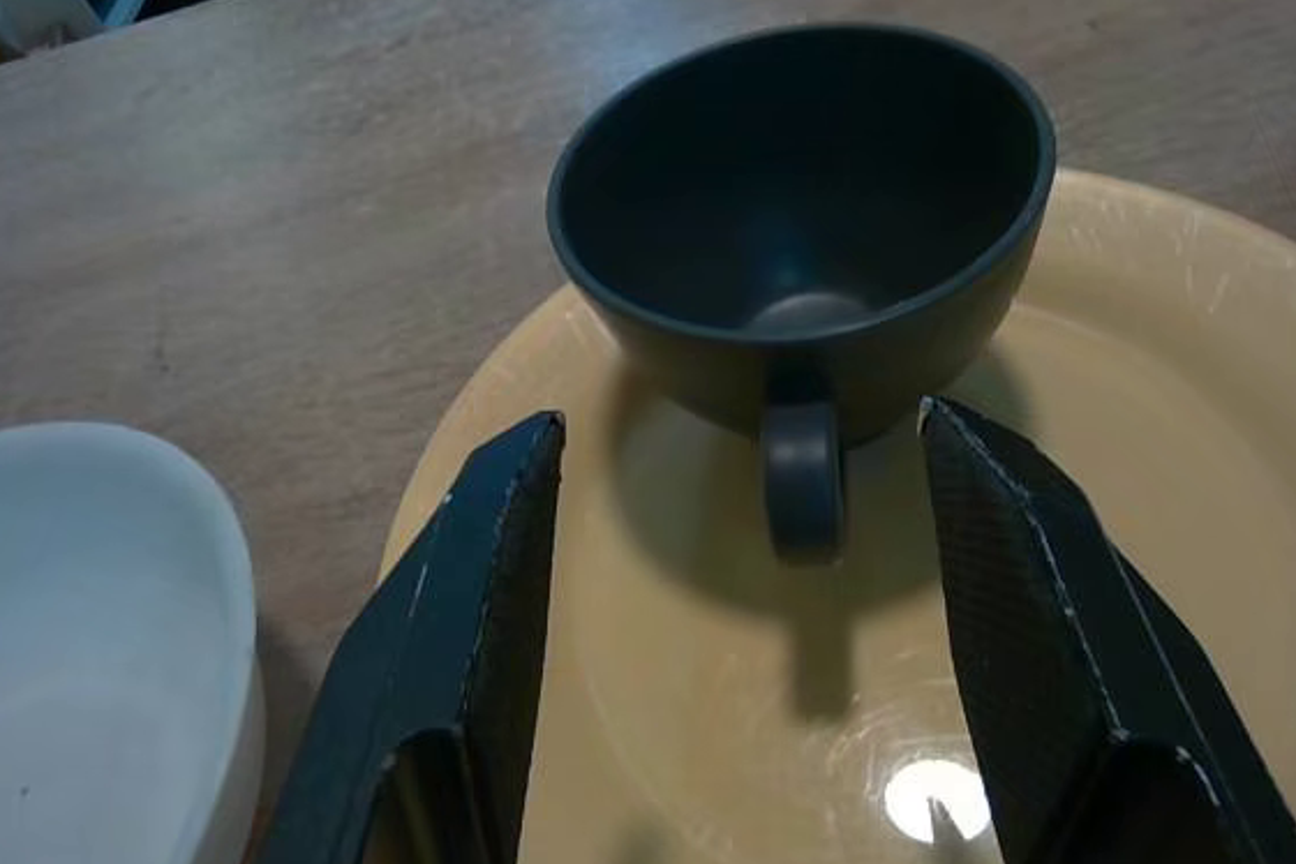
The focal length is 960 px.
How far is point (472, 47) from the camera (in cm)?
42.6
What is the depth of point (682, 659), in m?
0.192
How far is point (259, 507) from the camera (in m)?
0.260
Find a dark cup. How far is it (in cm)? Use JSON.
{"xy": [802, 218], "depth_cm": 24.5}
